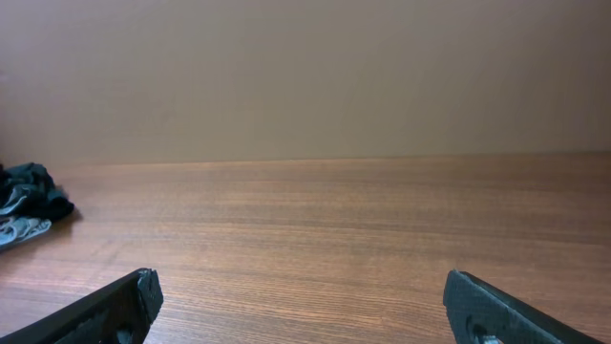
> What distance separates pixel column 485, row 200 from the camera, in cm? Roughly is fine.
The depth is 44 cm.
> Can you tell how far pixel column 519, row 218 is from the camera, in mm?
393 mm.
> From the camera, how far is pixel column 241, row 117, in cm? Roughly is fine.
About 63 cm.
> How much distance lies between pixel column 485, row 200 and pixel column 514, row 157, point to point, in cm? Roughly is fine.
16 cm or so.
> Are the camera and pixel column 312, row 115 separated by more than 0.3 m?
yes
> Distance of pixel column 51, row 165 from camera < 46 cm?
no
